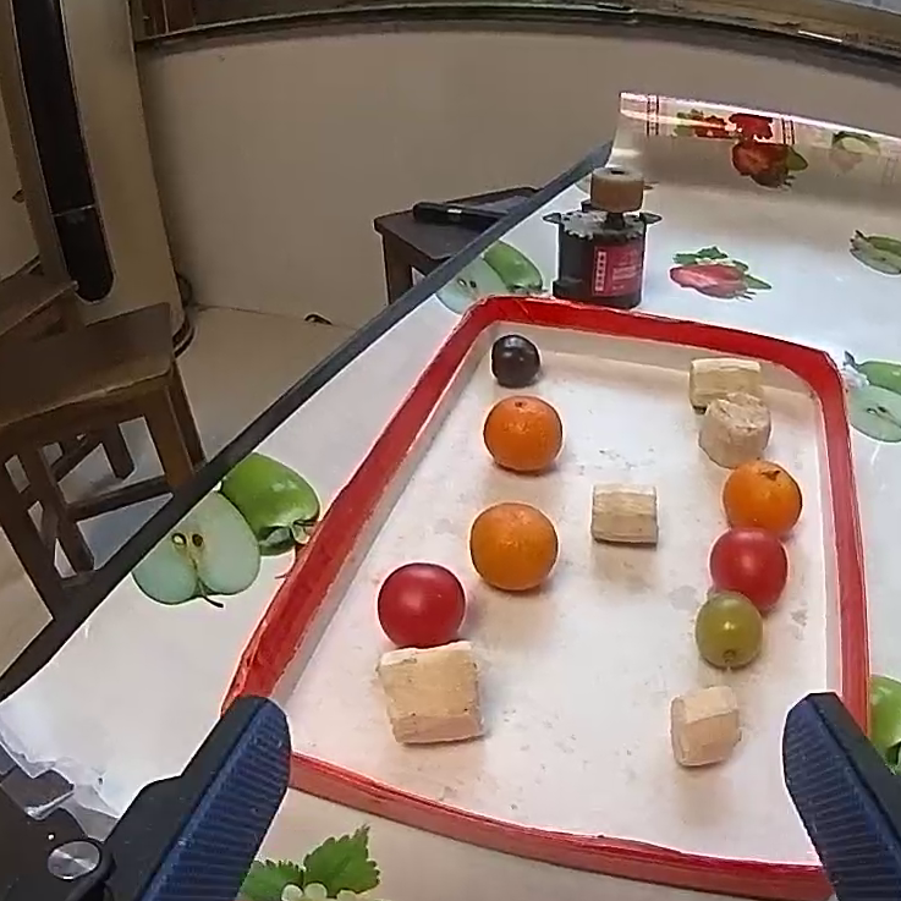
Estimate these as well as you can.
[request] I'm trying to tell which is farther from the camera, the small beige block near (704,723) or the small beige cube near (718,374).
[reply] small beige cube
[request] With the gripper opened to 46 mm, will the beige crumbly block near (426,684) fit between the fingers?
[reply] Yes.
